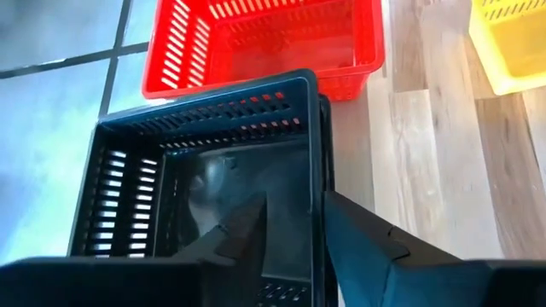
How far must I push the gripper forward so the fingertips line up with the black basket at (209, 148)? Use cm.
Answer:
10.4cm.
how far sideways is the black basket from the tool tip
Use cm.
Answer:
Left by 6.1cm.
